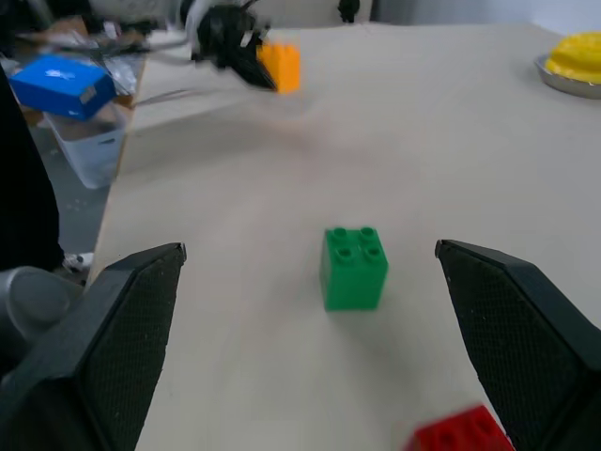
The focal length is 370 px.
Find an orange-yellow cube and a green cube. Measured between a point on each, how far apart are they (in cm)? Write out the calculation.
Orange-yellow cube: pixel (280, 60), depth ~ 36.3 cm
Green cube: pixel (353, 270), depth ~ 19.8 cm
Gap across the image ~ 19.0 cm
Depth gap = 36.3 - 19.8 = 16.5 cm
Total distance = sqrt(gap across the image**2 + depth gap**2) = sqrt(19.0**2 + 16.5**2) = 25.2 cm
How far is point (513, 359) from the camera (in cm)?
7.0
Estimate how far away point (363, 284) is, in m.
0.206
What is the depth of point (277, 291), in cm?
23.7
